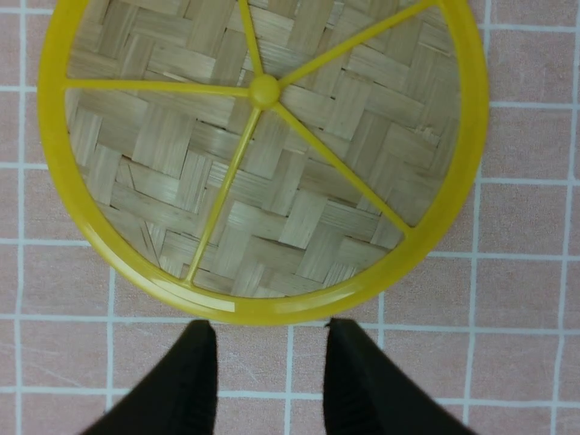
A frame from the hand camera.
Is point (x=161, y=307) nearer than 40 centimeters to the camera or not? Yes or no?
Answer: yes
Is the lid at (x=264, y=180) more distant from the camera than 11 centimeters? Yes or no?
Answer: yes
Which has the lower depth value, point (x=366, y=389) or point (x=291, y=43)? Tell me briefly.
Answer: Point (x=366, y=389).
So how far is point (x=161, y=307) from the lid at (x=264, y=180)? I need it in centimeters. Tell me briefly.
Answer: Looks like 8.6 centimeters.
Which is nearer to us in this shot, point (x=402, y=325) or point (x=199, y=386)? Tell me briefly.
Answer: Point (x=199, y=386), I think.
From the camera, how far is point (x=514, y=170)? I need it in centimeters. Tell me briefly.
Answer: 28.3 centimeters or so.
